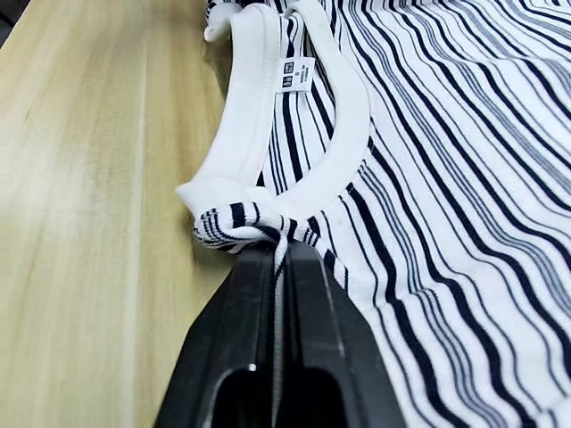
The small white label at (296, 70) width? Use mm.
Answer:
19 mm
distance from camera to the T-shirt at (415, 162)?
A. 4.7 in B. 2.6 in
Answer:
A
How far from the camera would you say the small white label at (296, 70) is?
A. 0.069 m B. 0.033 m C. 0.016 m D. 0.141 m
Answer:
D
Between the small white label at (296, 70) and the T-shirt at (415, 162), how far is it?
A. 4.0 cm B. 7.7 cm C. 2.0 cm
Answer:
B
